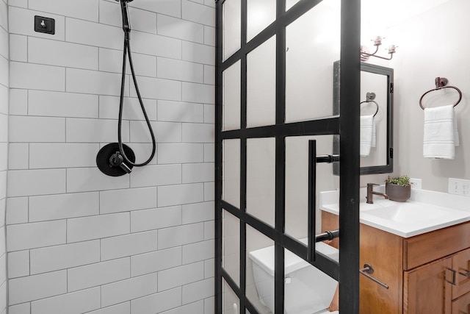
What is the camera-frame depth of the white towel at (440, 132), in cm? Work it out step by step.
Edge pixels: (440, 106), (440, 158)
Actual size across the line of sight ≈ 36.3 cm
Size in pixels = 158 - 106 = 52 px
Focal length ≈ 250 px
Distance = focal length * actual size / size in pixels = 250 * 36.3 / 52 = 174.5 cm
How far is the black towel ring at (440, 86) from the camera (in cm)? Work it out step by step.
Edge pixels: (420, 97), (462, 97)
Actual size across the line of sight ≈ 30.6 cm
Size in pixels = 462 - 420 = 42 px
Distance = focal length * actual size / size in pixels = 250 * 30.6 / 42 = 182.1 cm
